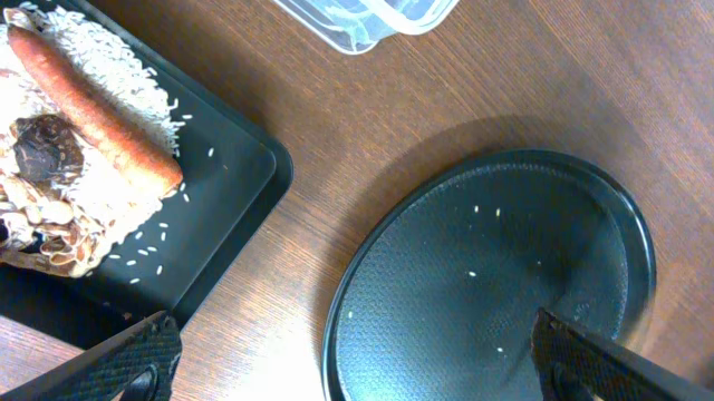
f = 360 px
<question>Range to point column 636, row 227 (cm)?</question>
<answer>36.6 centimetres</answer>
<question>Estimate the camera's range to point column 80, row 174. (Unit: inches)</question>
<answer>9.2 inches</answer>
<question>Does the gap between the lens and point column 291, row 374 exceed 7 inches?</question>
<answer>yes</answer>
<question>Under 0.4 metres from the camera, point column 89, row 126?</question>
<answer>yes</answer>
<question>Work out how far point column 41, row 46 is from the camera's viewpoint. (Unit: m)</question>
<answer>0.212 metres</answer>
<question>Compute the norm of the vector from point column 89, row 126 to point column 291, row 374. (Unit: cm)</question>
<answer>25.1 centimetres</answer>
